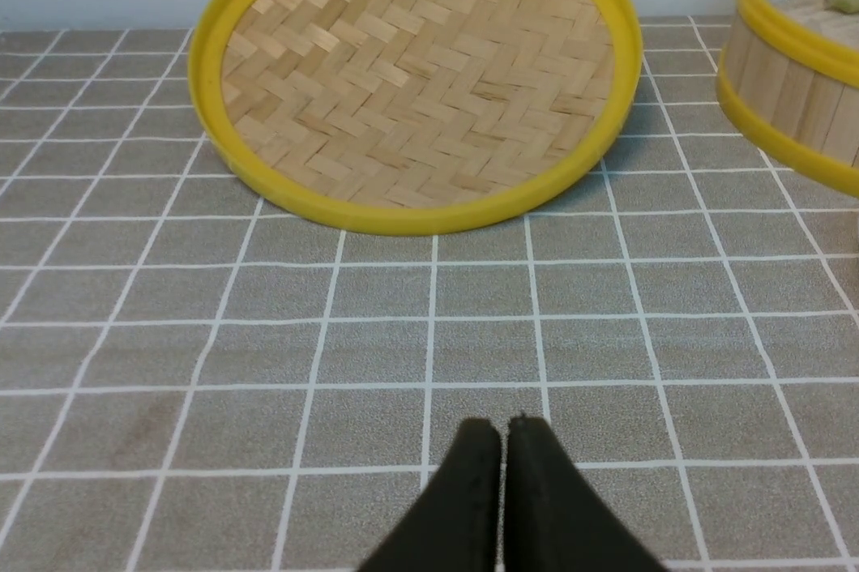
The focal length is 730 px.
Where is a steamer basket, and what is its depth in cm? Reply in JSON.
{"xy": [411, 108], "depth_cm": 42.7}
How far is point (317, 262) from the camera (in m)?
0.35
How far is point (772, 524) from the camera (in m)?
0.25
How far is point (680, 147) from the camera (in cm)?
43.3
